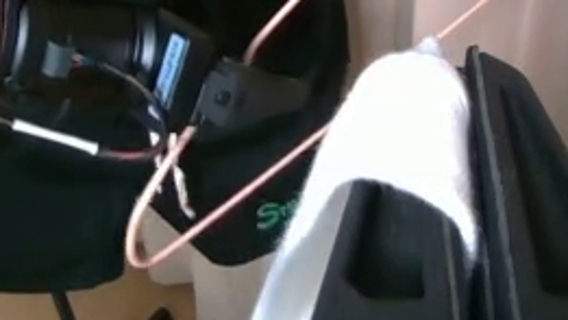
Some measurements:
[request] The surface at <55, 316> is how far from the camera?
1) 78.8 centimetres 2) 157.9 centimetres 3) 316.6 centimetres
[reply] 2)
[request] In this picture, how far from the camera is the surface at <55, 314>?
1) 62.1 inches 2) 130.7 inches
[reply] 1)
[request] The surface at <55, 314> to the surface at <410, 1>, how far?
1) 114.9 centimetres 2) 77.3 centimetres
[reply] 1)
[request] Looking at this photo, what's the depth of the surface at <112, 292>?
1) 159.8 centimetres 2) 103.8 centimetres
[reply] 1)
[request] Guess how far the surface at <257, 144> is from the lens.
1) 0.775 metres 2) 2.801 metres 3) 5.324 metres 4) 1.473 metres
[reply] 1)
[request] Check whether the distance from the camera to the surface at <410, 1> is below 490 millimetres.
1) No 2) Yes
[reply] 1)
